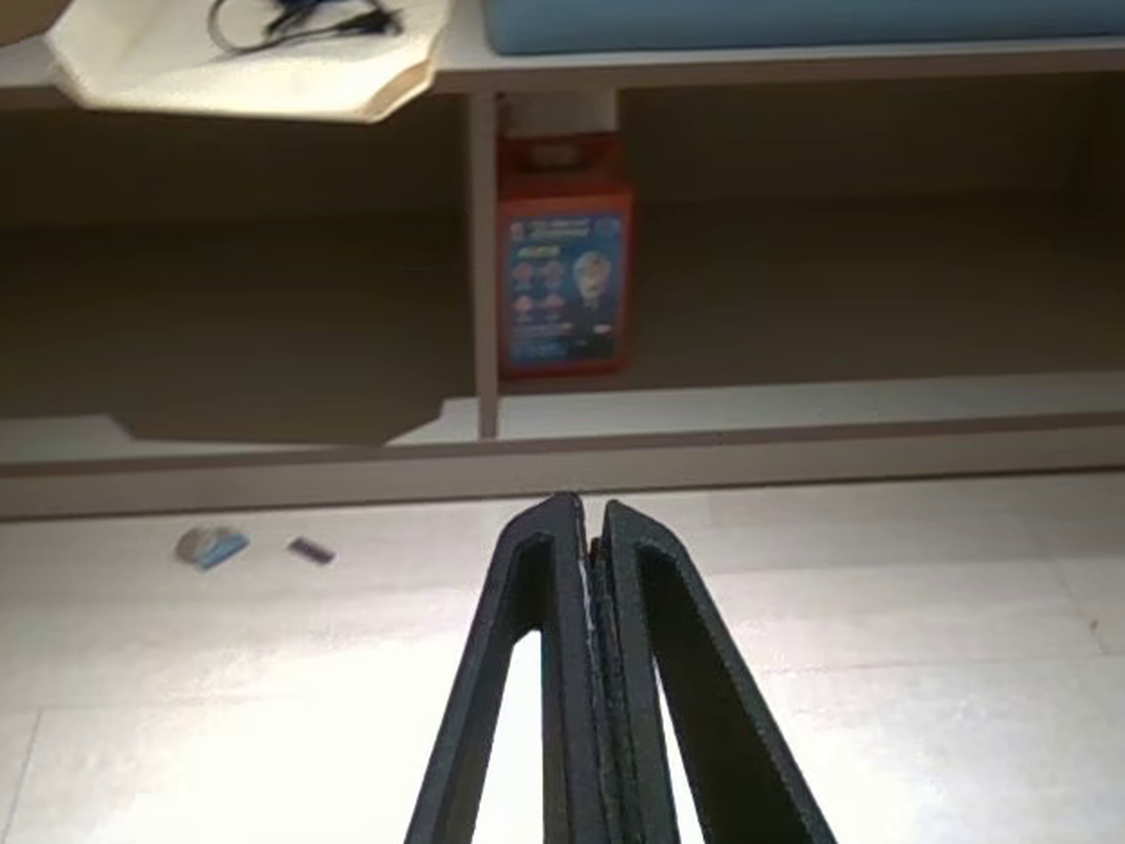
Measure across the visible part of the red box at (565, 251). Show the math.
Physical span ~ 23.1 cm
Opposite edges: (565, 137), (565, 374)
Span in pixels = 374 - 137 = 237 px
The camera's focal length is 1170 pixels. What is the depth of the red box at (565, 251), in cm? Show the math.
Depth = focal length * physical span / span in pixels = 1170 * 23.1 / 237 = 114.0 cm
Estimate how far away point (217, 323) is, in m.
1.30
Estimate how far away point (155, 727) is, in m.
0.98
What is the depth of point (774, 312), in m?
1.31
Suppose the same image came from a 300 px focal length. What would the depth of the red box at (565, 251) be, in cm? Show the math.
Depth = focal length * physical span / span in pixels = 300 * 23.1 / 237 = 29.2 cm
